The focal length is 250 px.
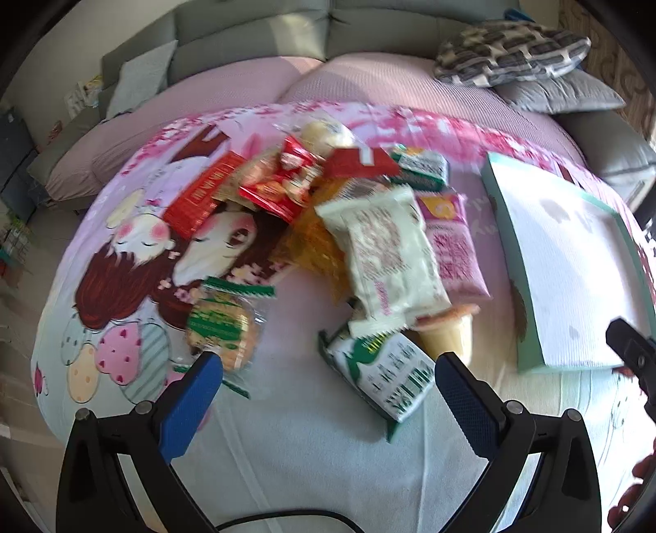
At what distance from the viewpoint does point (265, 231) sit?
0.707 feet

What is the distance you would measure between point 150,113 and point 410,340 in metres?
0.92

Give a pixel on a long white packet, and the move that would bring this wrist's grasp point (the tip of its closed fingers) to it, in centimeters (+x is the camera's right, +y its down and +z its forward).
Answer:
(386, 254), offset (3.3, -5.0, 0.7)

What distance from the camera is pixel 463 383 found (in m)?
0.08

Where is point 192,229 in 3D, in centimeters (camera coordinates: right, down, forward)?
(-13.4, -5.3, 22.3)

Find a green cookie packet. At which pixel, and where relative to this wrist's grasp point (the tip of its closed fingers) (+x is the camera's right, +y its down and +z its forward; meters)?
[222, 324], offset (-0.069, -0.007, 0.024)

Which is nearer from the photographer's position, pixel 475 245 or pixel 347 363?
pixel 347 363

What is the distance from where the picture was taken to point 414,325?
14.2 centimetres

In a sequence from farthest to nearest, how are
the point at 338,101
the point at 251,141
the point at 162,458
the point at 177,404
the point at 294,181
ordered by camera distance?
the point at 338,101
the point at 251,141
the point at 294,181
the point at 177,404
the point at 162,458

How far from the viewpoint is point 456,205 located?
0.558 feet

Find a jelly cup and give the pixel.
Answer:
[447,336]

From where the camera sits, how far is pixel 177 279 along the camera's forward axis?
0.654 feet

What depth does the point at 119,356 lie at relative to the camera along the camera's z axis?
0.16m

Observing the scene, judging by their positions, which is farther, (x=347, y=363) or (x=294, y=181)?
(x=294, y=181)

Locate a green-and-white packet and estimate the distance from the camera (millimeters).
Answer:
[381,373], 131 millimeters

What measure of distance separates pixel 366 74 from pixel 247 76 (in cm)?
37.4

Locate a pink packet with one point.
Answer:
(451, 246)

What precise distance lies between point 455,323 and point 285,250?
121 mm

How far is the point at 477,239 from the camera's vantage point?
0.19 metres

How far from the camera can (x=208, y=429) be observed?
0.14 metres

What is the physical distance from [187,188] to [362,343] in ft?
0.81

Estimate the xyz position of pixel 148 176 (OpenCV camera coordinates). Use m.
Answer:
(-0.254, -0.151, 0.269)
